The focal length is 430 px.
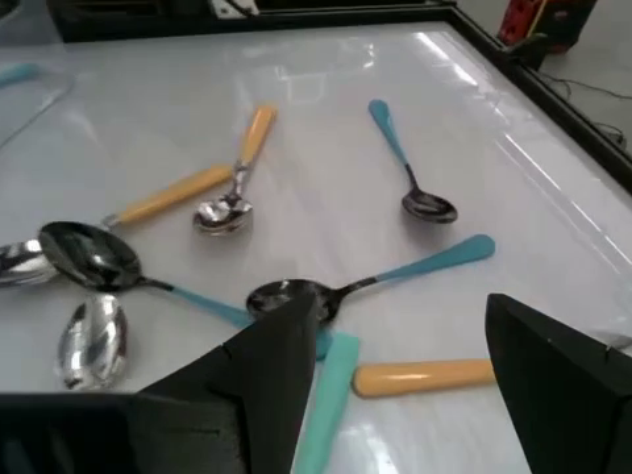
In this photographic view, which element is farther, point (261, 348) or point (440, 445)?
point (440, 445)

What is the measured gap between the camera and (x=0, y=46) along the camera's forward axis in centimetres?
38.2

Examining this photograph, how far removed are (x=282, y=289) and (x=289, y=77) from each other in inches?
11.71

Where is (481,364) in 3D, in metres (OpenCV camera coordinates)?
(0.108, 0.083, 0.268)

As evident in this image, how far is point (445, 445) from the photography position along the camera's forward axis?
0.242m

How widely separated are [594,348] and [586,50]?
3167 millimetres

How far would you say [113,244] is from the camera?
302 millimetres

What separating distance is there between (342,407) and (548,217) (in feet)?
0.832

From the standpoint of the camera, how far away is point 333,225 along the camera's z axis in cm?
34.6

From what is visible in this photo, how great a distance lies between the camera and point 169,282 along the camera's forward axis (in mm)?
307

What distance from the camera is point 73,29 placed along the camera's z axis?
1.642ft

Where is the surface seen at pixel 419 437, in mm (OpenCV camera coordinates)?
(61, 118, 245)

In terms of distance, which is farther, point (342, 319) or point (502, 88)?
point (502, 88)

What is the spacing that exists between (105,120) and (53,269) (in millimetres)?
184

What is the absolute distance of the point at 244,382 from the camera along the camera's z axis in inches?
2.51

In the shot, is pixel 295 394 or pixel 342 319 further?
pixel 342 319

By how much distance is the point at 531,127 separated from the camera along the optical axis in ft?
1.484

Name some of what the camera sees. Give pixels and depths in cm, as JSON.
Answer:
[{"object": "black-bowled blue spoon", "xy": [371, 279], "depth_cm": 30.7}, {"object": "orange handle", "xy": [424, 377], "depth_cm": 26.2}]
